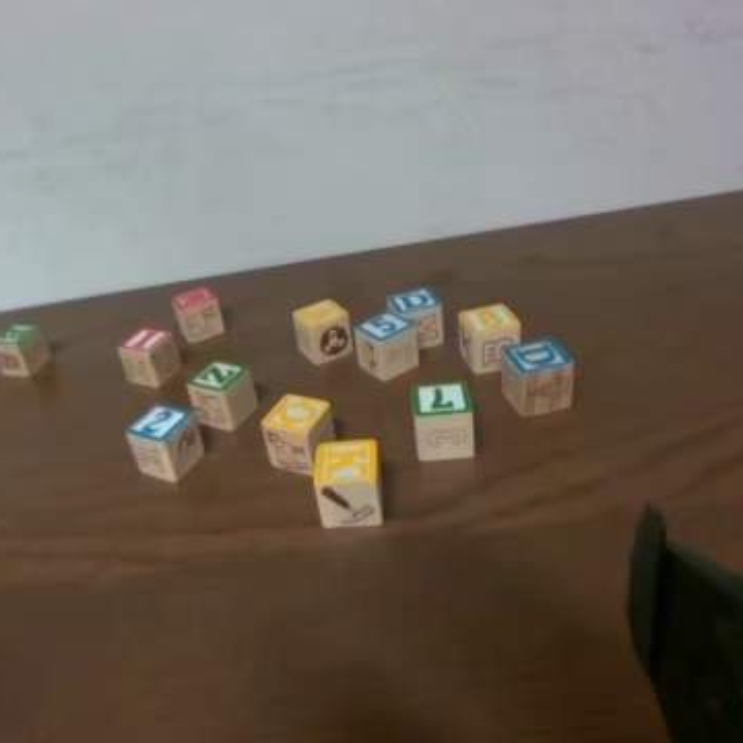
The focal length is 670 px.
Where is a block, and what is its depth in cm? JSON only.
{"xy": [349, 496], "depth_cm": 32.1}
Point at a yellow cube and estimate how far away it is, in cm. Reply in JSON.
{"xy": [490, 327], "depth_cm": 41.1}
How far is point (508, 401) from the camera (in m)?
0.393
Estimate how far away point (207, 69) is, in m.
0.534
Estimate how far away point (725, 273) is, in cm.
47.1
